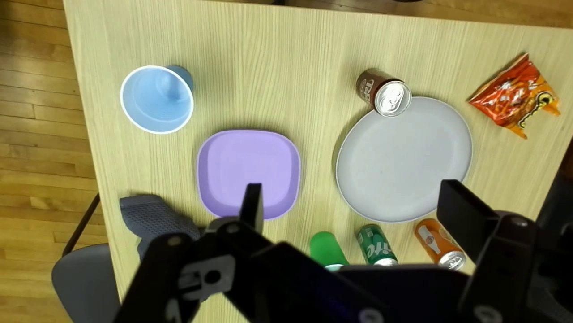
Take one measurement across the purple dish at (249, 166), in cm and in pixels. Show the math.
Real span ~ 18.9 cm
Opposite edges: (196, 170), (299, 177)
Apparent span = sqrt((299 - 196)**2 + (177 - 170)**2) = 103 px
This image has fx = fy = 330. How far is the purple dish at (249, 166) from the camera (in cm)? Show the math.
Depth = focal length * real span / apparent span = 330 * 18.9 / 103 = 60.6 cm
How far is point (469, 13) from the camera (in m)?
1.186
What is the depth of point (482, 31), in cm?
53.9
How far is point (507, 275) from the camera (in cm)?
8.6
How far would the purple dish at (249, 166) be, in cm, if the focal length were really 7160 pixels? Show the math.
Depth = focal length * real span / apparent span = 7160 * 18.9 / 103 = 1313.8 cm
